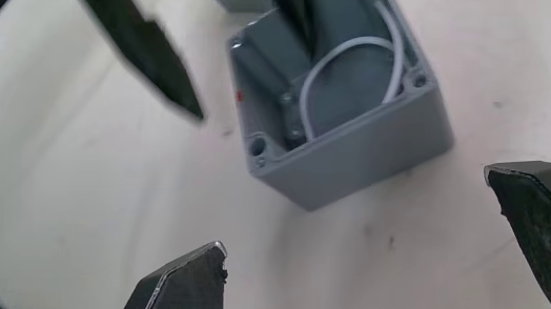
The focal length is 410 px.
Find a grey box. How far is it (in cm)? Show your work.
Pixel: (361, 140)
Endpoints: (243, 136), (418, 45)
Size in the image = sqrt((418 - 243)^2 + (136 - 45)^2) = 197 px
Physical size ≈ 7.0 cm
Depth = focal length * physical size / size in the image = 410 * 7.0 / 197 = 14.6 cm
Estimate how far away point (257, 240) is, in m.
0.182
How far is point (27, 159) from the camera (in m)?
0.256
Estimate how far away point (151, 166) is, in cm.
22.1
